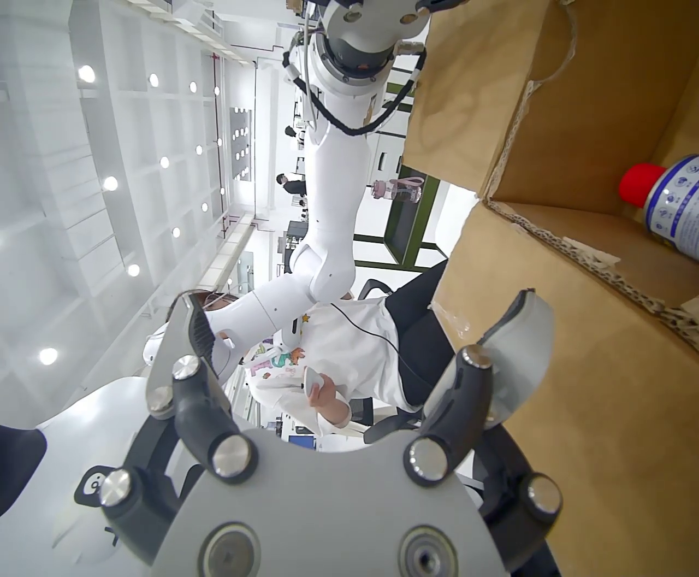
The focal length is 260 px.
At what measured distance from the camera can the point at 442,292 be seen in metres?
0.261

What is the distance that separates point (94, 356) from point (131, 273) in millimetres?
1497

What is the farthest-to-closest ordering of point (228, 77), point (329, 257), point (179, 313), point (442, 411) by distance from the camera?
1. point (228, 77)
2. point (329, 257)
3. point (179, 313)
4. point (442, 411)

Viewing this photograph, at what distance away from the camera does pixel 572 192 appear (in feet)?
0.709

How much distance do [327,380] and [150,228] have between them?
5669 millimetres

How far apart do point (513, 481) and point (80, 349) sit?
563.8 centimetres

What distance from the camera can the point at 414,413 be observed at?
790 millimetres

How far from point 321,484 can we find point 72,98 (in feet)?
18.610

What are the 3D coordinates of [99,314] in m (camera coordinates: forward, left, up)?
(4.091, 3.936, -0.607)

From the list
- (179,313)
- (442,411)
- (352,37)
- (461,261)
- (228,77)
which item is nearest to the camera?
(442,411)

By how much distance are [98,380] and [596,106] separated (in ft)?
19.532

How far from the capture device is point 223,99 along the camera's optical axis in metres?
6.089

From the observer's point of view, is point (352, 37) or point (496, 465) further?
point (352, 37)

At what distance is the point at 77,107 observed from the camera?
3.445 meters

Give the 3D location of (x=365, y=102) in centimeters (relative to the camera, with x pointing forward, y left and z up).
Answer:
(25.8, -2.5, 17.7)

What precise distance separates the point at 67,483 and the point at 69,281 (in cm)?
513.6

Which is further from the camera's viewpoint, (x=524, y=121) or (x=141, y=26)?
(x=141, y=26)

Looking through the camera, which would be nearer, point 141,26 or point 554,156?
point 554,156

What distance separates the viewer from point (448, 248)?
551 millimetres

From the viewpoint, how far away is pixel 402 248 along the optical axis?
1126mm

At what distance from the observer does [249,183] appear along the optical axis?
22.394 ft

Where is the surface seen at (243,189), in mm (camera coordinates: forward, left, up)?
(6874, 2575, 2328)

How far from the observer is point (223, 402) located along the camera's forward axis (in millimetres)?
77
